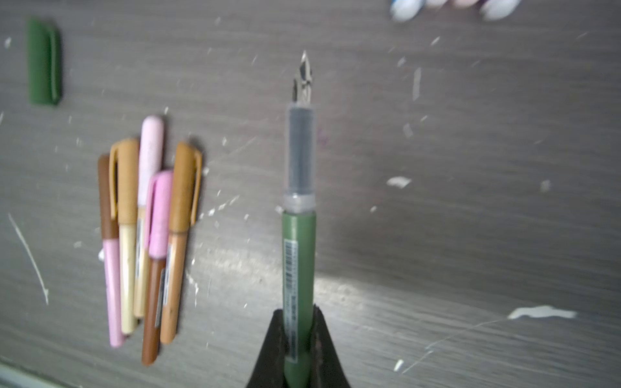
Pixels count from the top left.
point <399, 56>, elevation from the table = 0.000 m
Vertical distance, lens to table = 0.147 m
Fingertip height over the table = 0.057 m
